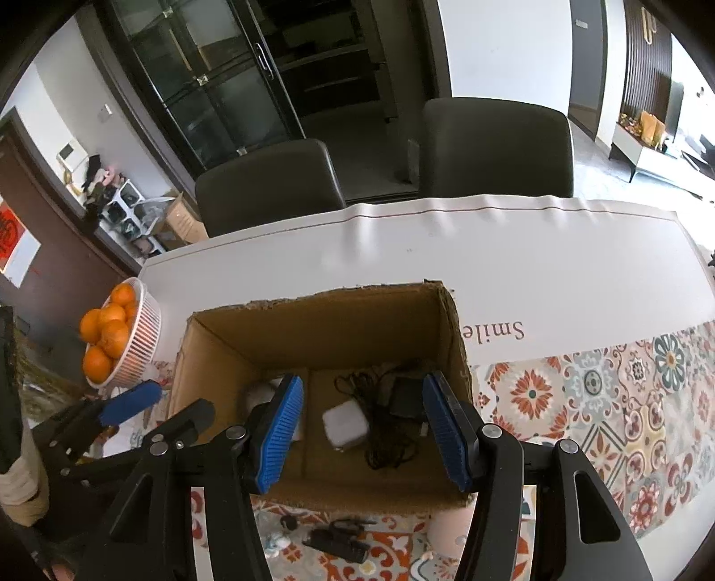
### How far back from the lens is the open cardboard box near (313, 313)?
roughly 21.4 centimeters

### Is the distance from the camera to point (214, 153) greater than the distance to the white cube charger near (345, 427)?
yes

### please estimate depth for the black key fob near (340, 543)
roughly 20.5 centimeters

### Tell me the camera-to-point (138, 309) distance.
roughly 38.4 centimeters

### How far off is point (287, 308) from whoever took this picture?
roughly 21.0 centimeters

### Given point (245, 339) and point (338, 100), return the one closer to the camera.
point (245, 339)

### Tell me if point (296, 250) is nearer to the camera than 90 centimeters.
yes

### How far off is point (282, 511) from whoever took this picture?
roughly 25.4 centimeters

